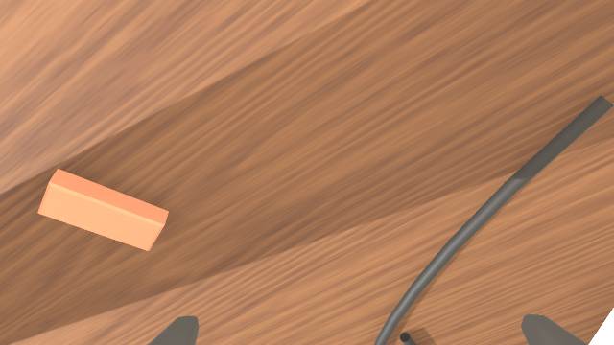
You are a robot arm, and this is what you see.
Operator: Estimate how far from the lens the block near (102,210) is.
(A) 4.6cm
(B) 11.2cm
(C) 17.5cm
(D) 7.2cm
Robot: C
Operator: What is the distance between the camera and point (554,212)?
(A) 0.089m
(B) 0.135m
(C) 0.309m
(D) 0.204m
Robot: D
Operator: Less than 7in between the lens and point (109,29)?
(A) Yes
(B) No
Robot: A
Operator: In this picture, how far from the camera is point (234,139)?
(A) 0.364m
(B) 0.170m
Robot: B
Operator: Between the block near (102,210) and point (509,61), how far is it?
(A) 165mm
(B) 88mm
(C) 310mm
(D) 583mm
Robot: A
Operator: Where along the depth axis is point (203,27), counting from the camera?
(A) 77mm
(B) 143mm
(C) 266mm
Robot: B
